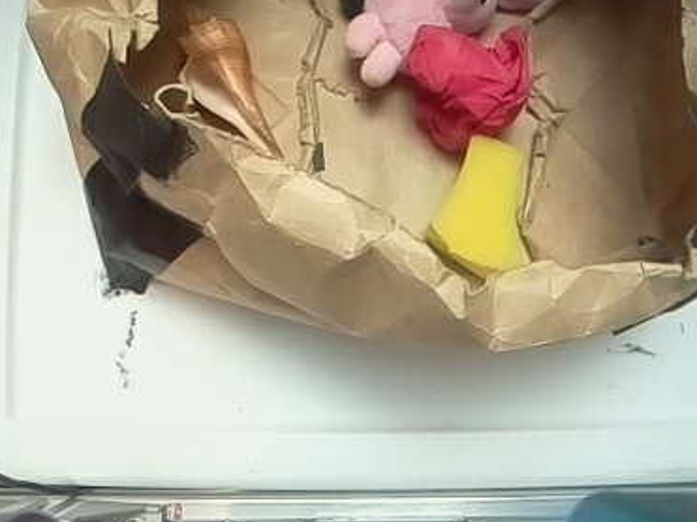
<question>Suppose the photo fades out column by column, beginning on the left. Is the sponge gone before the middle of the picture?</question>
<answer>no</answer>
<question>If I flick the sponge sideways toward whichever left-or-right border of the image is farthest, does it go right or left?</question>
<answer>left</answer>
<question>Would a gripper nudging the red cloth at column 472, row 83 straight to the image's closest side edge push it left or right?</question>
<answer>right</answer>
